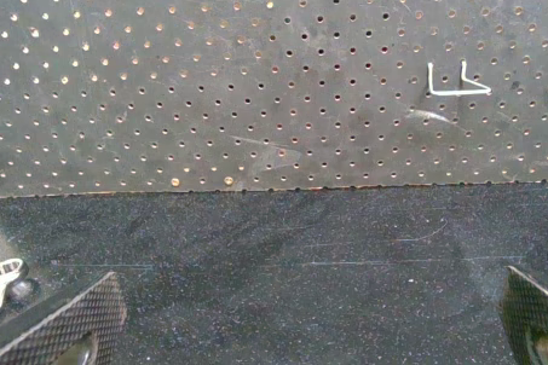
The approach depth from the fingertips to the wrench is about 137mm.
From the hand's current position, the pegboard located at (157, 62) is to the left.
The wrench is positioned to the gripper's left.
Depth-wise, along the approach, the pegboard lies in front of the fingers by 250mm.
